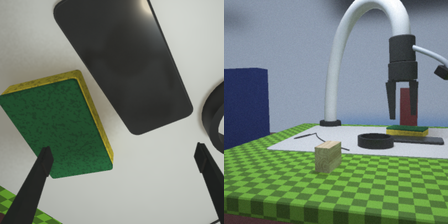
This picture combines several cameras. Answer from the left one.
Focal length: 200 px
Question: What's the range from the camera to the sponge located at column 60, row 122?
A. 7.5 in B. 16.1 in
Answer: A. 7.5 in

Question: The spot at pixel column 146, row 13 or the spot at pixel column 36, row 141: which one is nearer the camera?
A. the spot at pixel column 146, row 13 B. the spot at pixel column 36, row 141
Answer: A. the spot at pixel column 146, row 13

Question: Q: distance between the sponge located at column 60, row 122 and the phone located at column 125, row 51?
A. 3.5 in B. 0.7 in C. 1.6 in
Answer: A. 3.5 in

Question: What distance is the phone located at column 125, row 51 from the camera at?
A. 13.1 in B. 6.5 in
Answer: B. 6.5 in

Question: Please estimate how far the spot at pixel column 36, row 141 lies from the spot at pixel column 146, row 13.
A. 6.1 in B. 2.9 in
Answer: A. 6.1 in

Question: Find which of the spot at pixel column 165, row 219 and the spot at pixel column 78, row 114 lies farther from the camera.
A. the spot at pixel column 165, row 219 B. the spot at pixel column 78, row 114
Answer: A. the spot at pixel column 165, row 219

Question: Length of the straight line joining the spot at pixel column 92, row 77 and the spot at pixel column 78, row 146?
A. 2.8 in B. 4.0 in
Answer: A. 2.8 in

